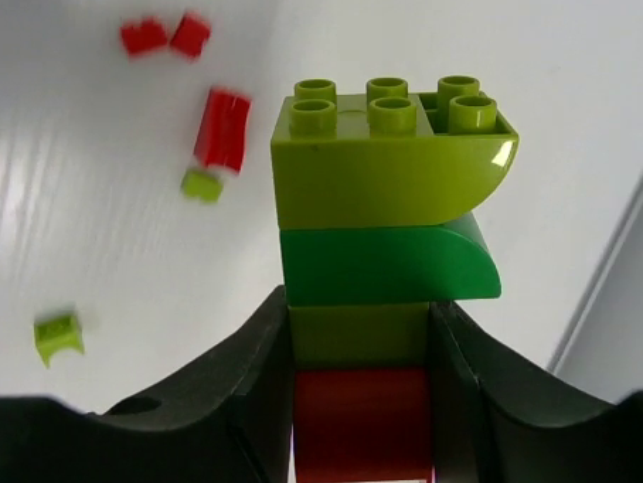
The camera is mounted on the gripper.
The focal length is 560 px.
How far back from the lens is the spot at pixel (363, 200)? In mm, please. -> The depth is 109 mm.
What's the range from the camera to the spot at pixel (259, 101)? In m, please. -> Roughly 0.248 m from the viewpoint.
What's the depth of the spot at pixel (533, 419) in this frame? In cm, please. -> Depth: 6.5 cm.
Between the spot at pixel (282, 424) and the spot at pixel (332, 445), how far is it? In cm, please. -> It comes to 1.5 cm.
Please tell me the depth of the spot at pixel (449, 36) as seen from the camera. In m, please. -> That's 0.274 m.
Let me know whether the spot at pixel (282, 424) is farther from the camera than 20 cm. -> No
